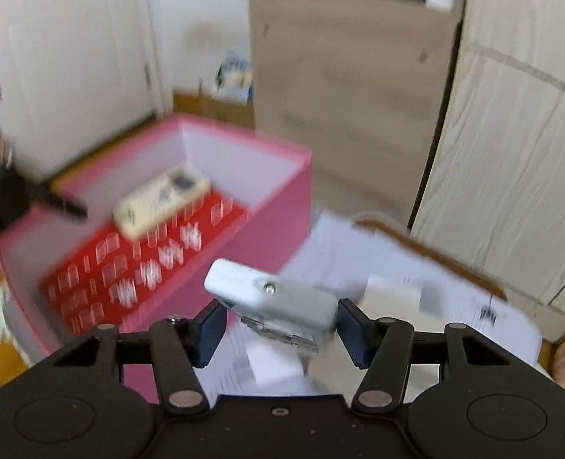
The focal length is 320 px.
| Euclidean the remote near [162, 205]–the pink box near [267, 211] | 0.155m. |
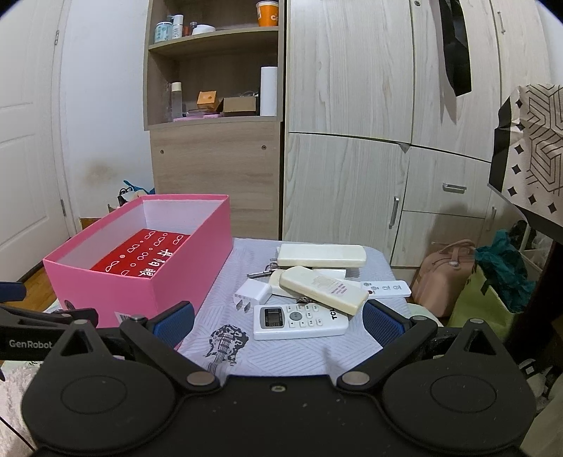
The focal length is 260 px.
| Euclidean the bigger cream remote near [321, 256]–the white plug near [252, 294] | 0.124m. |
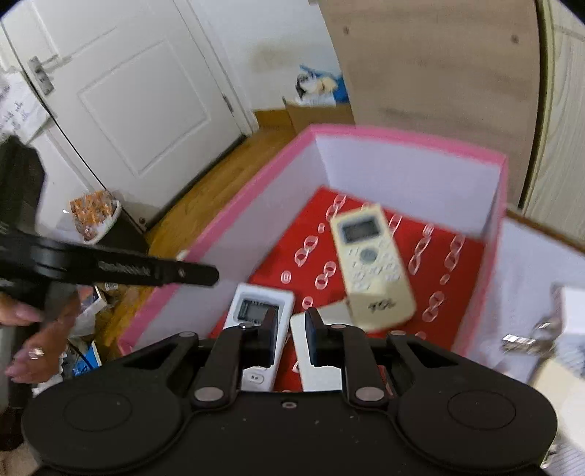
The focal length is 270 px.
| Euclidean the white remote near [322, 378]–point [283, 258] | 0.129m. |
